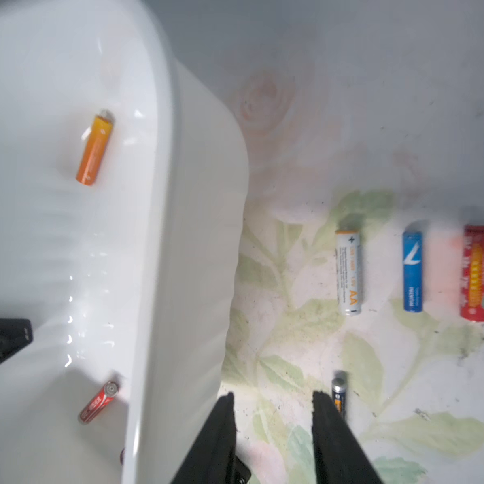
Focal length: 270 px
How far sideways, vertically and forward or back is the red cylindrical battery @ (480, 235) from the tool tip? Answer: 10.8 cm right, 3.2 cm up and 6.5 cm forward in the gripper frame.
how far do the fingers have to go forward to get to the orange battery @ (102, 122) Answer: The orange battery @ (102, 122) is 14.2 cm ahead.
Given the gripper's current pointing direction, how far ahead of the fingertips is the dark blue battery @ (412, 238)? Answer: Close to 7.4 cm.
Hey, is the white AA battery @ (348, 238) within 5 cm of your fingertips right now? (yes/no) Answer: no
